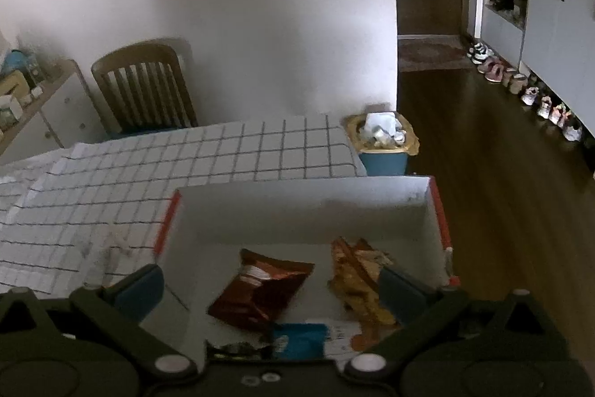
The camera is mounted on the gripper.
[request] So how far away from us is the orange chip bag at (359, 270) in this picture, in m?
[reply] Estimated at 0.275m.
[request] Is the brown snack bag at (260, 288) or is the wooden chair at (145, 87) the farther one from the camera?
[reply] That's the wooden chair.
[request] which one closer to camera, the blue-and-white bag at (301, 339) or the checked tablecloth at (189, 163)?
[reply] The blue-and-white bag, I think.
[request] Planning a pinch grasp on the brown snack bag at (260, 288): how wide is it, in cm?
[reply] 6.3cm or so.
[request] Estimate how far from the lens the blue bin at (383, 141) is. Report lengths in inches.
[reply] About 46.3in.
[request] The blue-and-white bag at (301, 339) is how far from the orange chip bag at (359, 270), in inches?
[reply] roughly 3.3in
